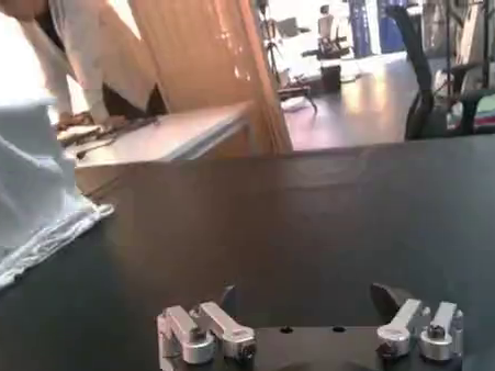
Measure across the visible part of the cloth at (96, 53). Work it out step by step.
Physical size ≈ 46.3 cm
Edge pixels: (45, 75), (137, 37)
Size in pixels = sqrt((137 - 45)^2 + (75 - 37)^2) = 100 px
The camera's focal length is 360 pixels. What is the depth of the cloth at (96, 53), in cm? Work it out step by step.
Distance = focal length * physical size / size in pixels = 360 * 46.3 / 100 = 166.7 cm
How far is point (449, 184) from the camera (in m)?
0.452
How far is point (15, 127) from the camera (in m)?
0.504
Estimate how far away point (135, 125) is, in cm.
146.6
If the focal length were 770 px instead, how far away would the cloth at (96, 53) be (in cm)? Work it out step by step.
Distance = focal length * physical size / size in pixels = 770 * 46.3 / 100 = 356.5 cm
